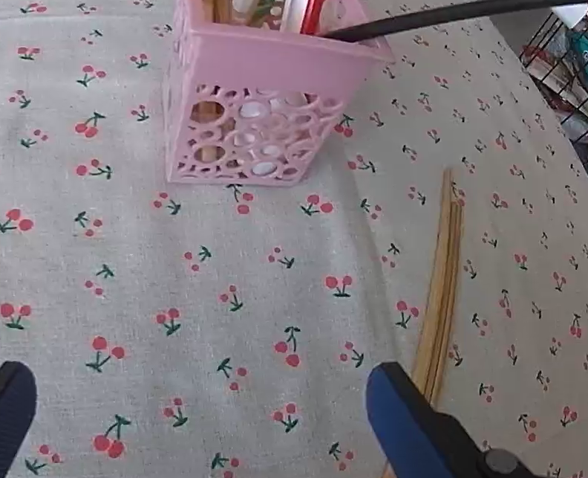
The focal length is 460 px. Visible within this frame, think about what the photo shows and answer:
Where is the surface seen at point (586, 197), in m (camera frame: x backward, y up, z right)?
(-0.354, 0.037, 0.271)

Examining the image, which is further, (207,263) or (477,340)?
(477,340)

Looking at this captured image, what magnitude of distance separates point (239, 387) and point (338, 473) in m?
0.061

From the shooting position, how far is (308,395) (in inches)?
7.75

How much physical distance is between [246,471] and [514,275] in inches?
8.27

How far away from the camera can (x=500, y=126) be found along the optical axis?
0.348 meters

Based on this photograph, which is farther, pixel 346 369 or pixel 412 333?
pixel 412 333

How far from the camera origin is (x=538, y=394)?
0.244 metres

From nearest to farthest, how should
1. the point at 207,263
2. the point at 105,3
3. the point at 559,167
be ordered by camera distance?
the point at 207,263, the point at 105,3, the point at 559,167

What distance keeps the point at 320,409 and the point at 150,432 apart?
7.6cm

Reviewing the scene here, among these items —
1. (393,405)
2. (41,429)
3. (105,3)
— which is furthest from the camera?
(105,3)

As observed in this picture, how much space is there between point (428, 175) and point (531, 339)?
12.5cm

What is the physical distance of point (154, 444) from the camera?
0.164 m

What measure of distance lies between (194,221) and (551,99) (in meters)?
0.548

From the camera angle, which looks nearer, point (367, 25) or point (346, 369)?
point (367, 25)

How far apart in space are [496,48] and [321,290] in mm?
354

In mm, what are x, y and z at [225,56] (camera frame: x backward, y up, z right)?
(-148, 63, -22)

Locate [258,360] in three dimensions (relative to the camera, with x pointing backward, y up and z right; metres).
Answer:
(-0.196, -0.053, -0.014)

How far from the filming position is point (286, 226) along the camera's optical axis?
0.230 meters

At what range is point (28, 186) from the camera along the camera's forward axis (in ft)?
0.616

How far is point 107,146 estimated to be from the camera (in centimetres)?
21.3

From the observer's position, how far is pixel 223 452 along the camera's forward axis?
173mm

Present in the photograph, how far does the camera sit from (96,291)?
181mm
